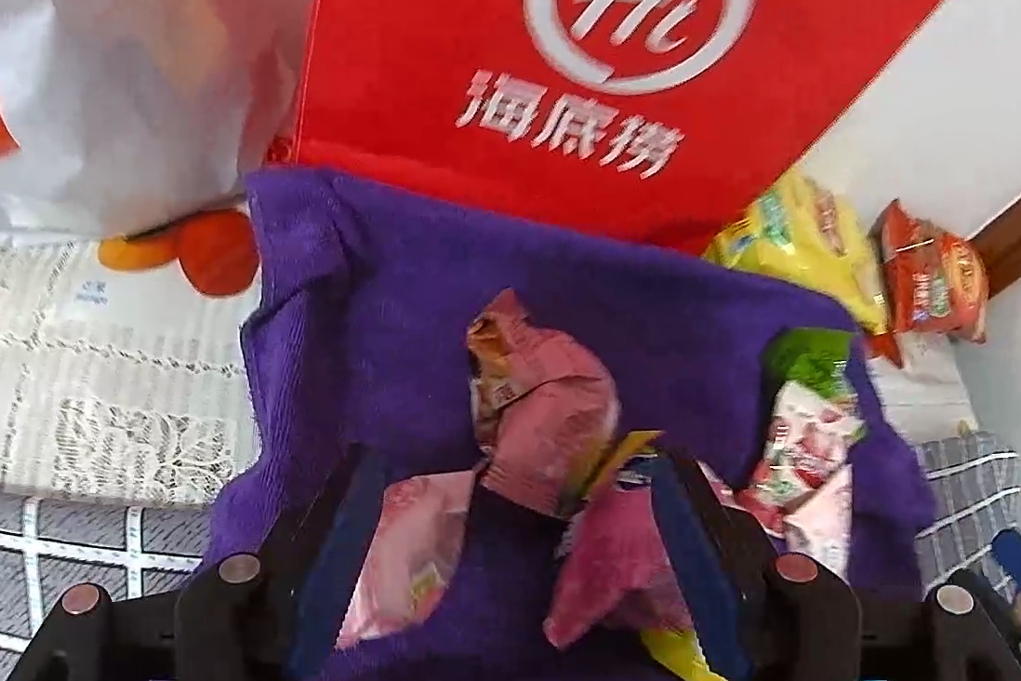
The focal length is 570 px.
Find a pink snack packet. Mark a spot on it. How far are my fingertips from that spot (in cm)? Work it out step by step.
Where the fingertips would meet: pixel (515, 459), depth ≈ 13.1 cm
Pink snack packet: pixel (545, 405), depth ≈ 19.4 cm
Ahead = object depth − fingertip depth = 19.4 − 13.1 = 6.3 cm
Right of the fingertips ≈ 1.0 cm
Down from the fingertips ≈ -0.2 cm
Straight-line distance = √(ahead² + right² + down²) = √(6.3² + 1.0² + (-0.2)²) = 6.4 cm
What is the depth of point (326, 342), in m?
0.211
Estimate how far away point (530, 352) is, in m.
0.204
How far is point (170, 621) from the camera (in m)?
0.064
